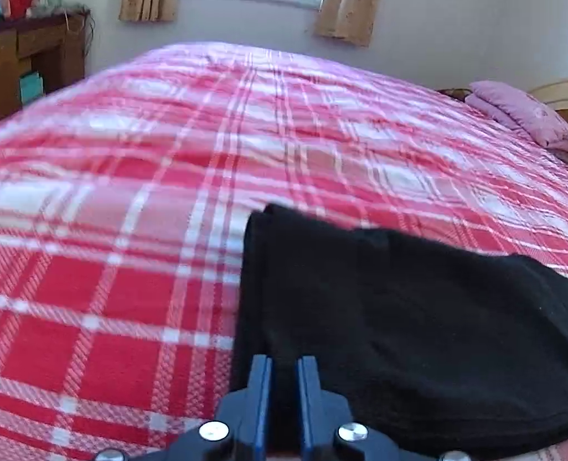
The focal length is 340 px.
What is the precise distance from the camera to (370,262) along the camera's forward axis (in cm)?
18.8

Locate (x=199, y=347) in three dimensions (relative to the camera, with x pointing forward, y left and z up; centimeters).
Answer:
(13.4, 3.6, -4.9)

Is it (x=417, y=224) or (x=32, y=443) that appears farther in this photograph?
(x=417, y=224)

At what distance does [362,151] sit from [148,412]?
0.364 meters

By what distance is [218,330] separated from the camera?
145 mm

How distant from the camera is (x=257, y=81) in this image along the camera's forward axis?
62.5cm

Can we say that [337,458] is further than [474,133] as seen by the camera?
No

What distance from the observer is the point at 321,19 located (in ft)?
6.032

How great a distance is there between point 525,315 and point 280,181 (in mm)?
221

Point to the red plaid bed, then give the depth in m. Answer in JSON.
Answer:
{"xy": [83, 289], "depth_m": 0.137}

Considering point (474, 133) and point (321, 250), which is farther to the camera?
point (474, 133)

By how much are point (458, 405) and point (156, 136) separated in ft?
1.026

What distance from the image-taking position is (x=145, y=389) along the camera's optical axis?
11.2 cm

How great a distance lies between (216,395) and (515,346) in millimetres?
189

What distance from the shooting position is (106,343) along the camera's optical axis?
121mm

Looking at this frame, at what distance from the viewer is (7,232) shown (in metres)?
0.147

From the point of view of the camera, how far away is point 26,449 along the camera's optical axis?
0.074 meters

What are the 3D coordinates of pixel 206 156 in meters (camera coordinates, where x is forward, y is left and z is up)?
(0.282, 0.066, 0.064)
